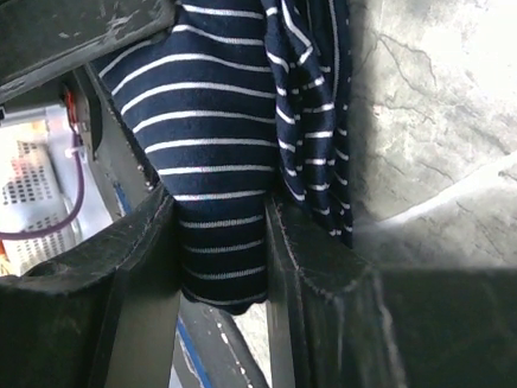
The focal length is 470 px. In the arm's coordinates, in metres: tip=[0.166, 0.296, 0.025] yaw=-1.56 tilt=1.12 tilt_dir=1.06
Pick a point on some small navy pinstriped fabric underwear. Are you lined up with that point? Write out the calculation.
Small navy pinstriped fabric underwear: pixel (234, 105)
Spot straight below the gripper: (268, 171)
Error right in the image ~ 0.023 m (measured in the arm's xy plane; from this camera angle, the point appears left of the landing spot)
Error up in the image ~ 0.036 m
Image right, in the arm's axes = (cos(yaw), sin(yaw)) = (cos(-1.56), sin(-1.56)) = (0.011, -1.000)
Image up, in the arm's axes = (-sin(yaw), cos(yaw)) = (1.000, 0.011)
Move = error right * image right + error up * image up = 0.023 * (0.011, -1.000) + 0.036 * (1.000, 0.011) = (0.036, -0.023) m
Goal = tip + move = (0.166, 0.296) + (0.036, -0.023) = (0.202, 0.273) m
Length of the move = sqrt(0.036**2 + (-0.023)**2) = 0.043 m
Lined up (within 0.02 m)? 0.043 >= 0.02, so no
